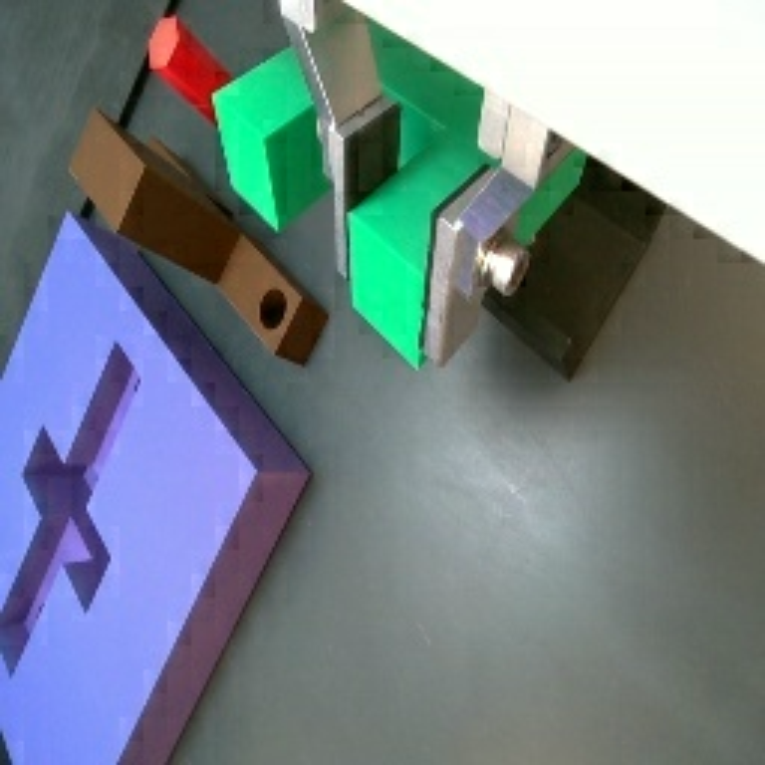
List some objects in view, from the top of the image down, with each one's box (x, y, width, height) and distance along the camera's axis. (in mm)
1. red plastic rod: [149, 15, 81, 108]; 231 mm
2. brown plastic block: [69, 111, 170, 170]; 235 mm
3. purple board: [0, 215, 308, 550]; 271 mm
4. brown plastic block: [218, 236, 111, 129]; 279 mm

